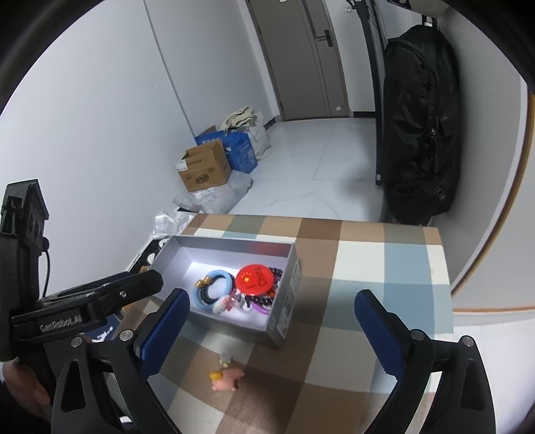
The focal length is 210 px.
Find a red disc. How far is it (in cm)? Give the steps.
Pixel: (255, 279)
Edge pixels: (235, 279), (274, 279)
Span in pixels = 274 − 235 = 39 px
True span ≈ 4.2 cm
Depth = focal length × true span / span in pixels = 210 × 4.2 / 39 = 22.6 cm
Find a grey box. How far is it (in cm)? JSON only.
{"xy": [186, 258], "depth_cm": 29.7}
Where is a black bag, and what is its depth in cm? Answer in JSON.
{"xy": [420, 165], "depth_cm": 30.2}
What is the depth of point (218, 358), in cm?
19.2
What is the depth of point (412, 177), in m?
0.33
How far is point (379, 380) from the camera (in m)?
0.13
